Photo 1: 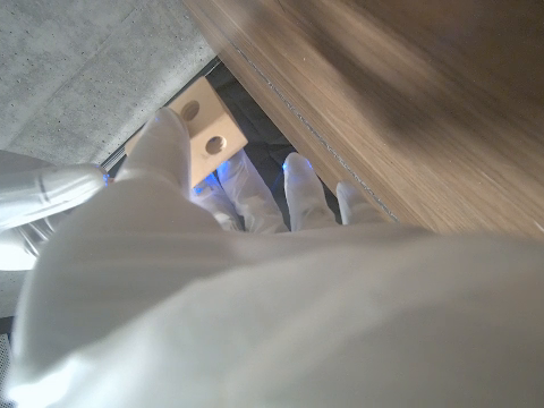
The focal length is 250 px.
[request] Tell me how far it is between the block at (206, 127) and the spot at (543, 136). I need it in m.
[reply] 0.135 metres.
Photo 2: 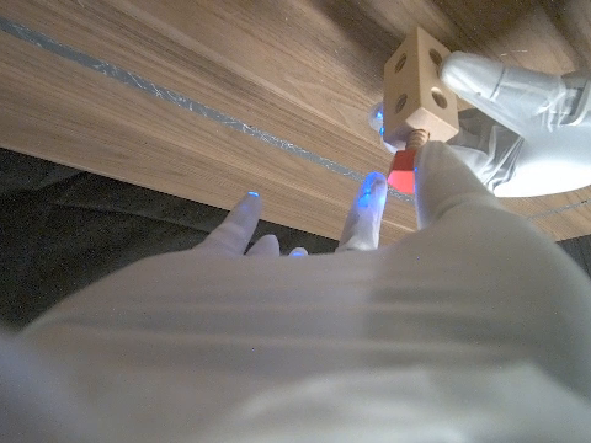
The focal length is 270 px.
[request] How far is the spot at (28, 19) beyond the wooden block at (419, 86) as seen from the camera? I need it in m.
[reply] 0.128 metres.
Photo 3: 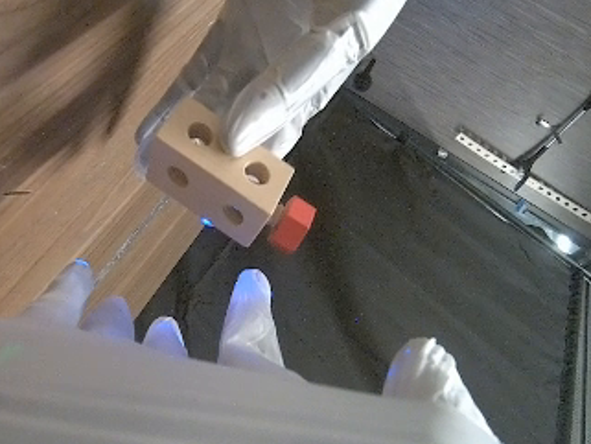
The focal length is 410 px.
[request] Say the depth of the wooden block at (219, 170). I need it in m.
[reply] 0.204 metres.
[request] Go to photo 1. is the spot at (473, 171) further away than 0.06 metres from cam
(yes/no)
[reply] Yes.
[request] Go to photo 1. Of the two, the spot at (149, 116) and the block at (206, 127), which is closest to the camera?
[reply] The block at (206, 127).
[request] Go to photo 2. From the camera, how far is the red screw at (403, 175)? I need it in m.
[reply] 0.130 metres.
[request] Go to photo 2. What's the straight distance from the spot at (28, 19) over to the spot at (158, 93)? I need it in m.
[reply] 0.105 metres.
